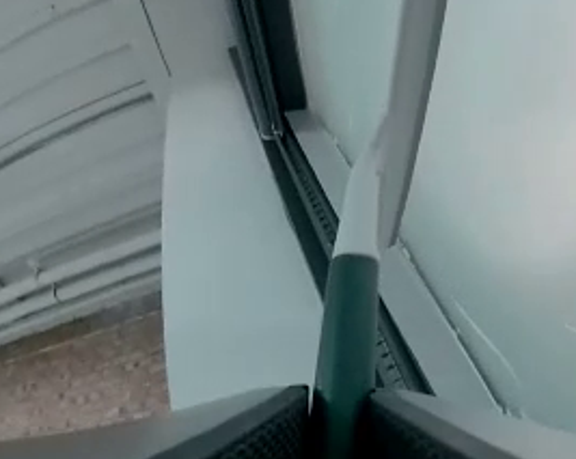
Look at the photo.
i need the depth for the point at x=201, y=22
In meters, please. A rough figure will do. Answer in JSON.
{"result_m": 1.12}
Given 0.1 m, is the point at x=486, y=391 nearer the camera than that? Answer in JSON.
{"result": false}
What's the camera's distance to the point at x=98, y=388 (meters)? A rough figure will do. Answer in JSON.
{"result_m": 1.64}
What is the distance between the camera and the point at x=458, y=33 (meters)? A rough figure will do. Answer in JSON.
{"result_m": 0.17}
